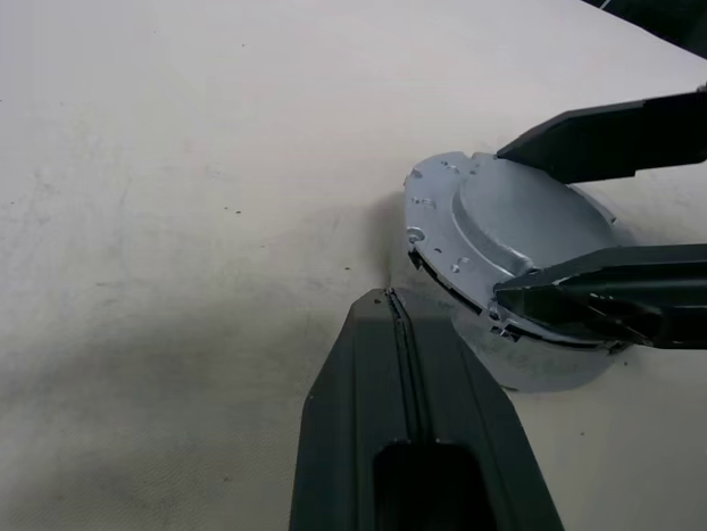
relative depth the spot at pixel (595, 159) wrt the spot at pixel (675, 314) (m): 0.063
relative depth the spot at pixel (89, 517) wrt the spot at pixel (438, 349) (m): 0.030
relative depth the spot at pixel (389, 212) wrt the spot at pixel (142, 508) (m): 0.099
